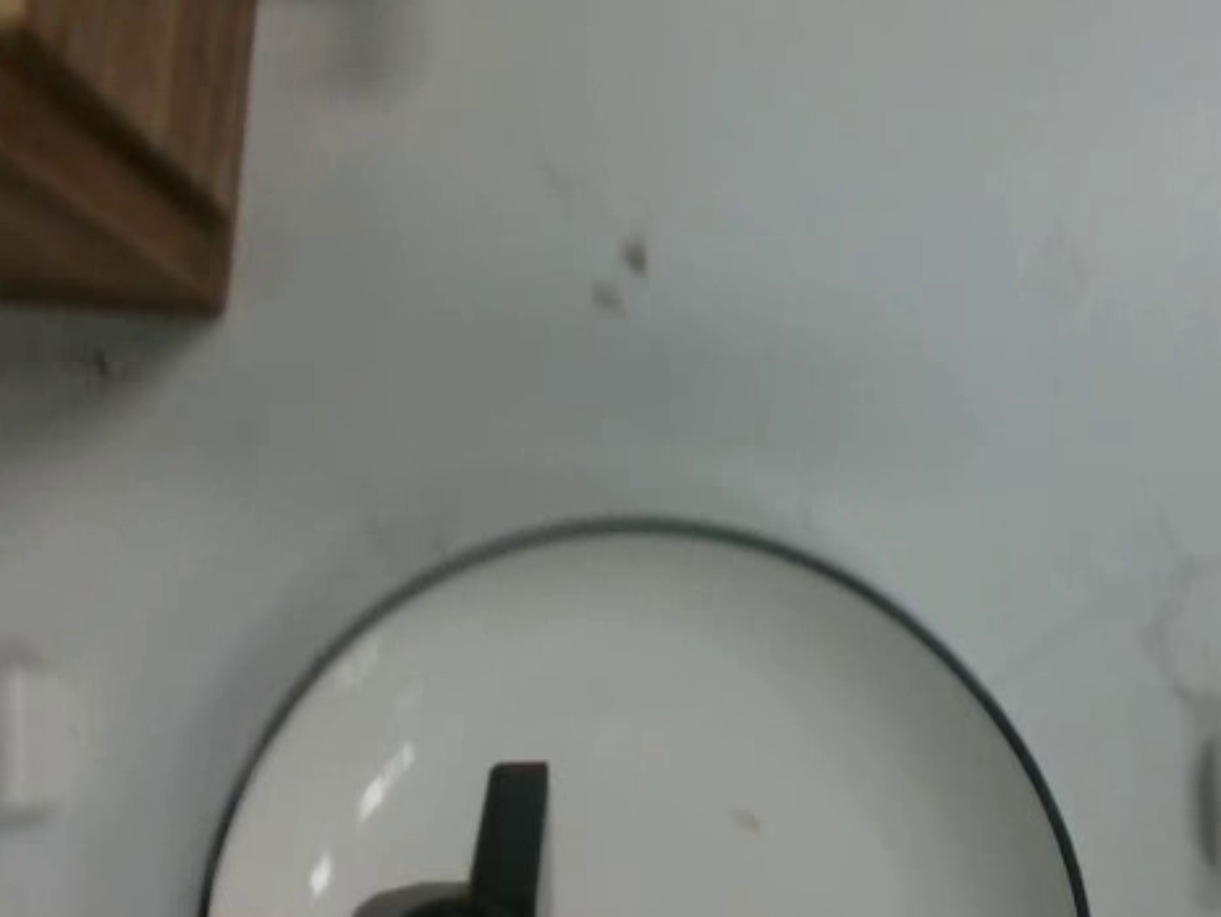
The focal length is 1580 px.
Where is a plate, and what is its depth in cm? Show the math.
Location: (800, 816)
Edges: (295, 696), (1072, 859)
Size in the image = √((1072 - 295)² + (859 - 696)²) = 794 px
Actual size ≈ 16.8 cm
Distance from the camera = focal length × actual size / size in the image = 1580 × 16.8 / 794 = 33.4 cm
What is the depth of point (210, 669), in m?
0.366
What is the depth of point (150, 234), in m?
0.330
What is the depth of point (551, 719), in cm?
35.3
